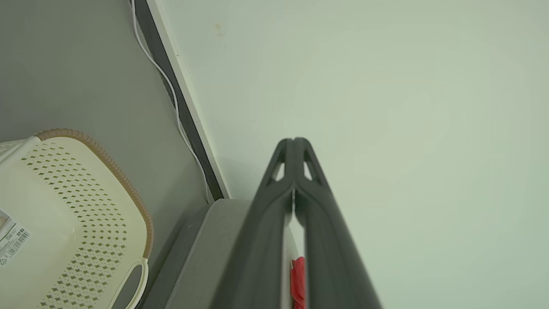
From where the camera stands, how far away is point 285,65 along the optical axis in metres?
0.585

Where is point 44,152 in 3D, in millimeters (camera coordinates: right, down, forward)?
(-282, -2, 329)

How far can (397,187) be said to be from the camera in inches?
29.46

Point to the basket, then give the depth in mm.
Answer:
[71, 238], 430 mm

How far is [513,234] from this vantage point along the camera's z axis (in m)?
0.663

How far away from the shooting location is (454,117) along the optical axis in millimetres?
597

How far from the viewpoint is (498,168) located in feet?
2.077

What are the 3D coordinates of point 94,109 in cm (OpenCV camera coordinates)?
(-32.3, -8.1, 48.0)

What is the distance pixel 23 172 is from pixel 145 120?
0.280m

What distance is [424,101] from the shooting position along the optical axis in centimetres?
58.5

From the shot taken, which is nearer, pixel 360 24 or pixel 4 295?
pixel 4 295

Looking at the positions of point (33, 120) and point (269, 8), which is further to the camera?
point (269, 8)

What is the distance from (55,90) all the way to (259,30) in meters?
0.372

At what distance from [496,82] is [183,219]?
801 millimetres

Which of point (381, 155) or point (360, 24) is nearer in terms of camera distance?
point (360, 24)

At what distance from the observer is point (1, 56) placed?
1.115 feet

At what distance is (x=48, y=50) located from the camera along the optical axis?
15.71 inches

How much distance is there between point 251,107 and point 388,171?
1.353 feet
